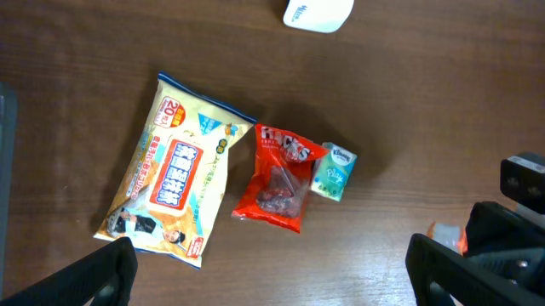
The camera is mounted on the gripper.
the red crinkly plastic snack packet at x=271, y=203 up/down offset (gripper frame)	15 cm down
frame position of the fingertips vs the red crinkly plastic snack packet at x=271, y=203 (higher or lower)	lower
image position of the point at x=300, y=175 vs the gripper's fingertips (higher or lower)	higher
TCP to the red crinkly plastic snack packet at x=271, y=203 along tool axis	22 cm
